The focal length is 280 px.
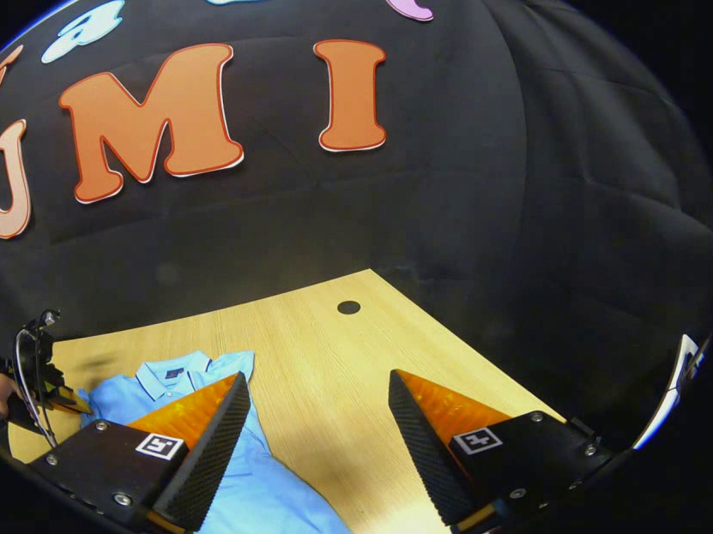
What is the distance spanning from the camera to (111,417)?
25.3 cm

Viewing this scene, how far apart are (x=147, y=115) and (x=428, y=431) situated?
1.857 feet

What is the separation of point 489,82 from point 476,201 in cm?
39.5

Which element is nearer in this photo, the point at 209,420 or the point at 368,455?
the point at 209,420

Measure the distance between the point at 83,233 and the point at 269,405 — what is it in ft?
1.682

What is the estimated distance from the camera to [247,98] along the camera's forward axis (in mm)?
374

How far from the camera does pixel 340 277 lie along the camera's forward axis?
71.2 cm

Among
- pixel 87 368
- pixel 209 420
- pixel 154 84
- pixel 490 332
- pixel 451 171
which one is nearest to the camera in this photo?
pixel 209 420

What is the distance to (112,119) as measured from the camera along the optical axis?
0.867 feet

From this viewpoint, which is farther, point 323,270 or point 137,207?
point 323,270

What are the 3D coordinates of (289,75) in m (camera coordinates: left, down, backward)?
(0.104, -0.401, -0.381)

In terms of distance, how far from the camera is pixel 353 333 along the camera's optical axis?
1.687 feet

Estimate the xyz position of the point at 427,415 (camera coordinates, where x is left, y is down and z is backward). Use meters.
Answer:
(-0.033, 0.070, -0.099)

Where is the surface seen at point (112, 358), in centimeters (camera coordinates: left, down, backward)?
(51.3, 23.8, -39.2)

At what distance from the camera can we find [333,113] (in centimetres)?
46.1

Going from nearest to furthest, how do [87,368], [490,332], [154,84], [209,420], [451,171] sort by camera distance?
[209,420] → [154,84] → [87,368] → [451,171] → [490,332]

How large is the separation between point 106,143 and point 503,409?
0.812 meters

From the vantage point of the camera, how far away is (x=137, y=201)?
37.5 cm

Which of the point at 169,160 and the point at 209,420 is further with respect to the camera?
the point at 169,160

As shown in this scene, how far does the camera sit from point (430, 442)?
3.14 inches

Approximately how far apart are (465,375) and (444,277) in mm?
425

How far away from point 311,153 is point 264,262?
283mm

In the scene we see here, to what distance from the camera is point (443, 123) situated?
22.43 inches
